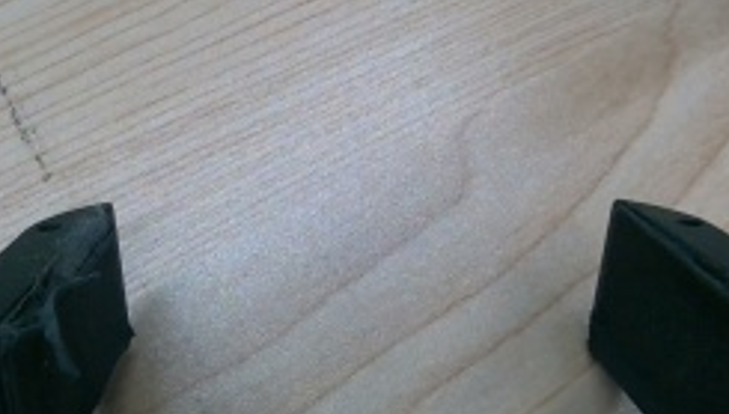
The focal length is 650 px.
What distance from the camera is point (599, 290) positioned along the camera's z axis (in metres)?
0.094

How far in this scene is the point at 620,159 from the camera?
0.401 feet

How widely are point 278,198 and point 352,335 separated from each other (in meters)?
0.028

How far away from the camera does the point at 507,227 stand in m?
0.114

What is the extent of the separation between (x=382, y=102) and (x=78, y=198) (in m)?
0.058

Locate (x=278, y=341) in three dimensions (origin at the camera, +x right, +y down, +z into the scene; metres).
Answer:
(-0.014, 0.021, 0.101)

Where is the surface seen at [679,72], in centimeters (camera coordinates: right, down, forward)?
(6.2, -2.6, 13.4)

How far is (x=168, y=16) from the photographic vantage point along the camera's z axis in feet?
0.434

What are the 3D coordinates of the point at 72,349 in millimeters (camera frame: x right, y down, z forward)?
(-35, 17, 73)

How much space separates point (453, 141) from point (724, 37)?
6.3 centimetres

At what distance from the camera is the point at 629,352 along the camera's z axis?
0.288ft

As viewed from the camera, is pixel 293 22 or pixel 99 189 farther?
pixel 293 22

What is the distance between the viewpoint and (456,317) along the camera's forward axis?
0.105 metres

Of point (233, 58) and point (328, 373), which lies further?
point (233, 58)

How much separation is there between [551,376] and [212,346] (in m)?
0.053

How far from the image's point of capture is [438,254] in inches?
4.34

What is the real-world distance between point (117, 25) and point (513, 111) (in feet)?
0.264

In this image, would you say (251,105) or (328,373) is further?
(251,105)

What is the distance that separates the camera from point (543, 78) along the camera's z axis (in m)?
0.131

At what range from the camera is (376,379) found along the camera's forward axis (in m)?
0.099
